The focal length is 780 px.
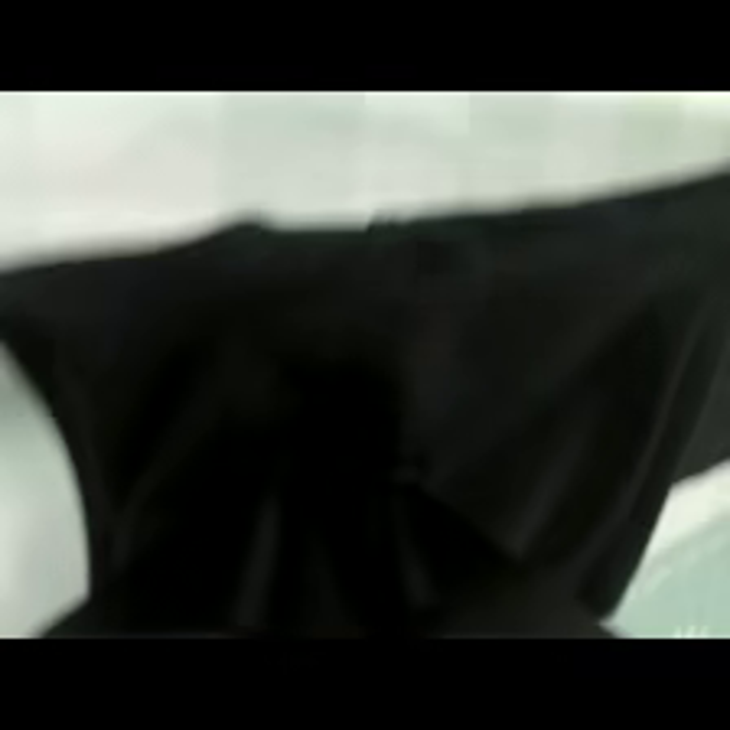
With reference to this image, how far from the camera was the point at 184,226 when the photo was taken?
0.176 m

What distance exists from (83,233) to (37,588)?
81 mm

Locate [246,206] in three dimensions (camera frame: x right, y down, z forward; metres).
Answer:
(-0.022, -0.040, 0.185)

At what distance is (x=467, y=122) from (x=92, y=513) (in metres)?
0.147

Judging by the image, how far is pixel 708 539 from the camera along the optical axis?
44.6 centimetres

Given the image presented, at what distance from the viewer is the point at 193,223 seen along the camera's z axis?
0.177 m

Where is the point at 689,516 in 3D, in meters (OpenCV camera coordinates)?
(0.186, 0.074, 0.416)

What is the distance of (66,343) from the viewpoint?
6.58 inches

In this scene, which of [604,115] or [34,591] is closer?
[34,591]

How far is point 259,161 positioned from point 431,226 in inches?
2.49

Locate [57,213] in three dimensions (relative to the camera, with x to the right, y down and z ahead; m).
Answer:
(-0.057, -0.033, 0.157)

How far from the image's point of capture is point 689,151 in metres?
0.307

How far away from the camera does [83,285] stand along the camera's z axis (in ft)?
0.544

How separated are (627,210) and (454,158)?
0.324ft

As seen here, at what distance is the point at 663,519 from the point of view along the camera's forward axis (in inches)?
15.52

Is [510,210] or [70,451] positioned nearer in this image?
[70,451]

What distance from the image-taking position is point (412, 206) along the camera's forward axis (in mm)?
220

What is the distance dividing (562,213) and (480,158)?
4.9 cm

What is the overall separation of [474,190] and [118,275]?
11.4cm

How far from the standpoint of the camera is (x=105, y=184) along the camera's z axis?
16.2 centimetres

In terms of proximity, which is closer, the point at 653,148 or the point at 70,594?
the point at 70,594
